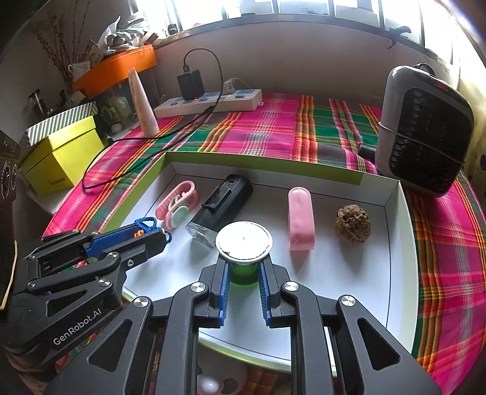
For my lab report, what is the width of the pink holder, in centimeters?
1.9
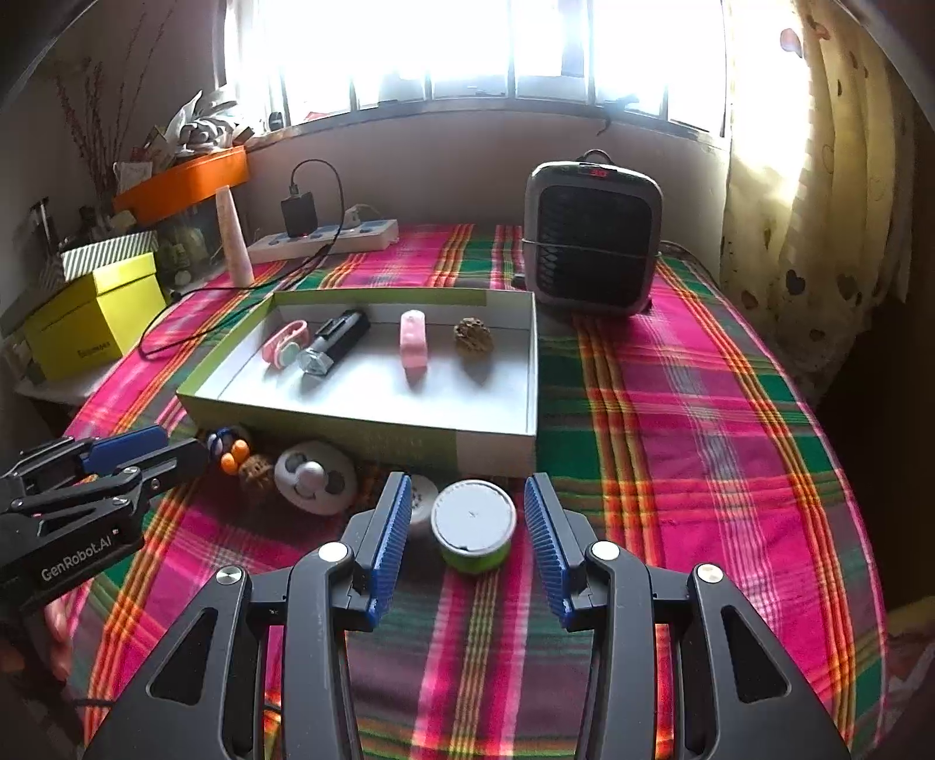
For my lab report, what is the width of the grey lid, in centimeters?
3.4
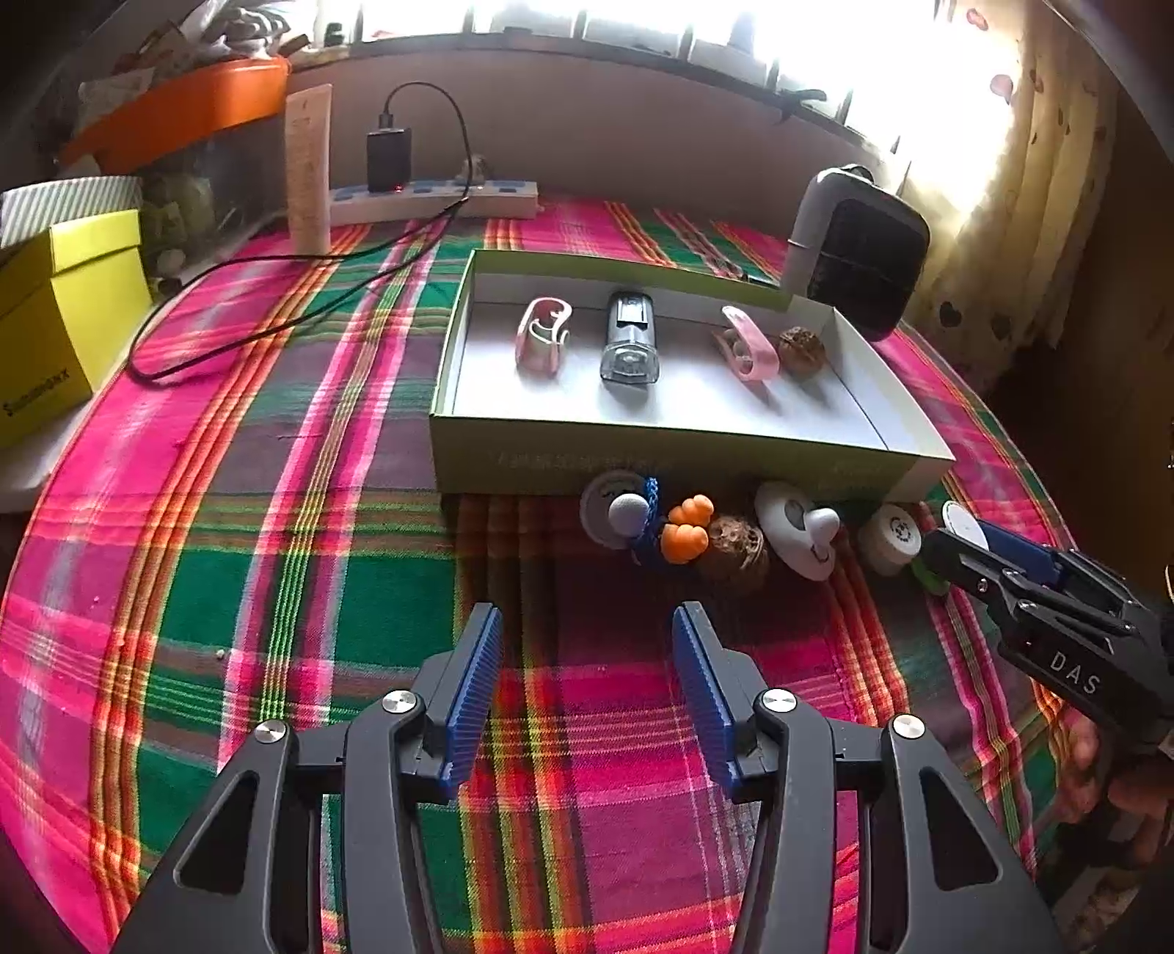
For my lab report, what is the width of the grey torch, in centimeters?
2.3
